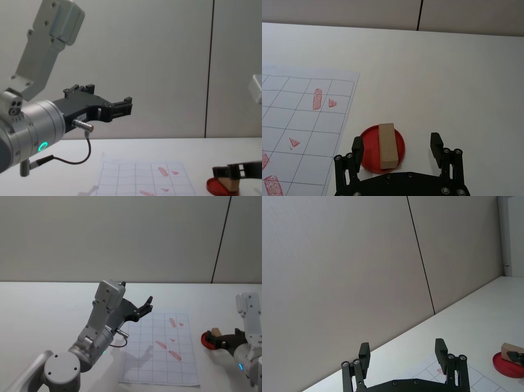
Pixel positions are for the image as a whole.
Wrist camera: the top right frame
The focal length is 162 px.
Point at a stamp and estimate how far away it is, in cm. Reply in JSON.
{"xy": [386, 146], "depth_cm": 18.8}
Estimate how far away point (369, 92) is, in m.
0.283
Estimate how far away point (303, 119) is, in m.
0.242
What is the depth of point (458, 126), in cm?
25.6
